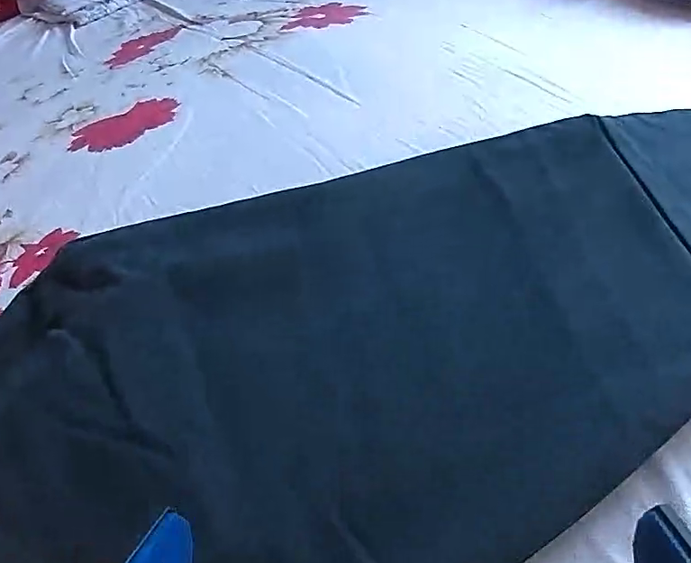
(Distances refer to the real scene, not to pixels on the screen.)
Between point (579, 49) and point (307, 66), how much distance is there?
0.949 ft

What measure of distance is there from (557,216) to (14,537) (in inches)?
11.65

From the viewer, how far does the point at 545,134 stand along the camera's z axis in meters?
0.334

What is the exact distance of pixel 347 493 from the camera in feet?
0.613

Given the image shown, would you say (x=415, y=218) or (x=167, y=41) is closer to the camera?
(x=415, y=218)

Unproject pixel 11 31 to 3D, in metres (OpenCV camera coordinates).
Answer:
(-0.688, -0.530, 0.897)

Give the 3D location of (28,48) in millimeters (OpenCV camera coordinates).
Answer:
(-533, -404, 758)

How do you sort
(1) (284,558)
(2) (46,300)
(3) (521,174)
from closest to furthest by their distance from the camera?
(1) (284,558) → (2) (46,300) → (3) (521,174)

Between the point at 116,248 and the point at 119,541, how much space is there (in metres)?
0.145

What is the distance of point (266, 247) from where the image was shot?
265mm

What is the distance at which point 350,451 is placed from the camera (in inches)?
7.79

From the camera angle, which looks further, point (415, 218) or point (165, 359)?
point (415, 218)

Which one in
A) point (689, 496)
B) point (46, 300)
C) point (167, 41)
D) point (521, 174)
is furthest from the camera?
point (167, 41)

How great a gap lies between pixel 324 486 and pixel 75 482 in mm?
97

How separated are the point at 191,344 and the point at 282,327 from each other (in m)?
0.040

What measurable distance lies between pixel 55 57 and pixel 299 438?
736 mm

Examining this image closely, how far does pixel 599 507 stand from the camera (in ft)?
0.646

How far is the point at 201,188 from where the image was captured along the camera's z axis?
0.364m

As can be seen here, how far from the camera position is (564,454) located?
0.197 m

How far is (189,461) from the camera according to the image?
0.631ft

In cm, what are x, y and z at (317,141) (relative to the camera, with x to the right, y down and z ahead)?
(-2.1, -10.2, 39.5)

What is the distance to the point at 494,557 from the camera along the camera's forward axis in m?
0.173

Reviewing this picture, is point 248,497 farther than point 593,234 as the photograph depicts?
No
